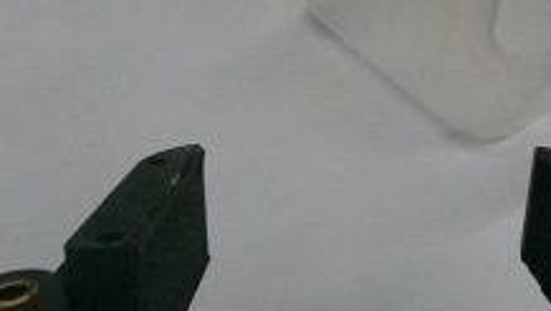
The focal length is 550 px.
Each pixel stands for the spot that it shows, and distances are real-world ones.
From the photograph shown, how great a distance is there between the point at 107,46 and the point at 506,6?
203mm

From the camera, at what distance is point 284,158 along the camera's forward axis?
0.221m

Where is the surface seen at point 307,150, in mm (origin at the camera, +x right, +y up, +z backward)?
(13, 2, -223)

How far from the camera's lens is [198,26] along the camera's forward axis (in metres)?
0.279

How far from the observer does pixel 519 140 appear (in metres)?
0.225

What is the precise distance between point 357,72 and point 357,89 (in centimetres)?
1.2

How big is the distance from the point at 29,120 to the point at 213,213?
0.095 metres

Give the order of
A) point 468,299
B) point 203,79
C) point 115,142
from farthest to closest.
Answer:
point 203,79
point 115,142
point 468,299

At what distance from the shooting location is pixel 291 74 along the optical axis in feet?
0.834

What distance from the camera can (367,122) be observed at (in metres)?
0.233

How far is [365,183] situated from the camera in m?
0.212

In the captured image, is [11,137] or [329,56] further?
[329,56]

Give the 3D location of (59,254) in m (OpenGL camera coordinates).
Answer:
(-0.074, -0.034, -0.193)

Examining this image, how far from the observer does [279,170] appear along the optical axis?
0.709 feet

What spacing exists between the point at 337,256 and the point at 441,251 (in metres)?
0.037

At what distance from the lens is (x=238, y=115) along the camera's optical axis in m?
0.237

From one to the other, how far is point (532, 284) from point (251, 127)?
0.123m

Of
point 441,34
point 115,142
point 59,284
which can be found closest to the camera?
point 59,284

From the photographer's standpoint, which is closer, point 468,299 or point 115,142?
point 468,299

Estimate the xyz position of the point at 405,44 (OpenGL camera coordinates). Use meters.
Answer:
(0.054, 0.046, -0.224)

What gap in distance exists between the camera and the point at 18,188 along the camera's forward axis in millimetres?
213

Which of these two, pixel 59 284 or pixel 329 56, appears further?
pixel 329 56
